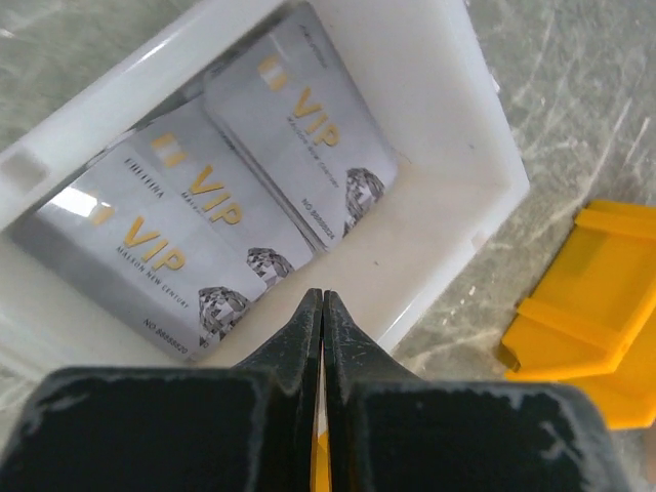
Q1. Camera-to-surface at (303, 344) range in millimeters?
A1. 91

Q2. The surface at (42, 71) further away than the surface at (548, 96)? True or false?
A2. False

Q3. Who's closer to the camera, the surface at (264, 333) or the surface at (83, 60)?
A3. surface at (83, 60)

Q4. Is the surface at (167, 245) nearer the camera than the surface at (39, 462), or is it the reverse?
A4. surface at (39, 462)

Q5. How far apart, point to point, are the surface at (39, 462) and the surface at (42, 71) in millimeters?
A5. 155

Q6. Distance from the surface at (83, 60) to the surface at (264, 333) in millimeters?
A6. 130

